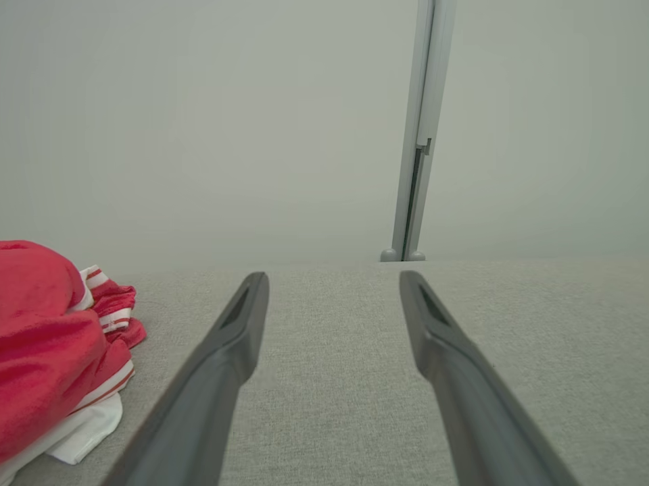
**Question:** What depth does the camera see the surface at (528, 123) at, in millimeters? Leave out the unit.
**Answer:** 693

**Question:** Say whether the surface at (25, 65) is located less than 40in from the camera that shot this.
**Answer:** yes

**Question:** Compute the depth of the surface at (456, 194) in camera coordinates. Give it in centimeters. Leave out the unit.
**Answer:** 75.7

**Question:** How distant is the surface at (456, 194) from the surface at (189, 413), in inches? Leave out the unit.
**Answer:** 30.8

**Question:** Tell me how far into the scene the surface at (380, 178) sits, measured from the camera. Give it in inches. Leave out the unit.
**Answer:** 29.5

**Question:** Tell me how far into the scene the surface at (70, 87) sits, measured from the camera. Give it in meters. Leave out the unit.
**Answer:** 0.638

